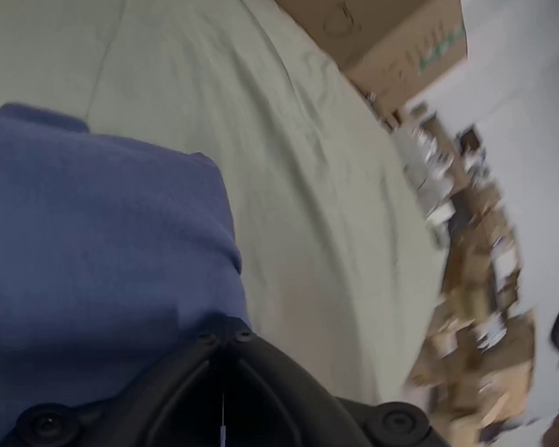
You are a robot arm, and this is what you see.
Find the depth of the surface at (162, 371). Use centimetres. 6.6 cm.
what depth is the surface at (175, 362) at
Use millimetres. 71 mm.
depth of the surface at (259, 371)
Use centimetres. 7.2 cm.
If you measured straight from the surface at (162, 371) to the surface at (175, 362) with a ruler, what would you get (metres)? 0.006 m.
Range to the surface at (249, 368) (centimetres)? 7.3 cm.
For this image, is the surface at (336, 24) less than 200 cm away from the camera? Yes.
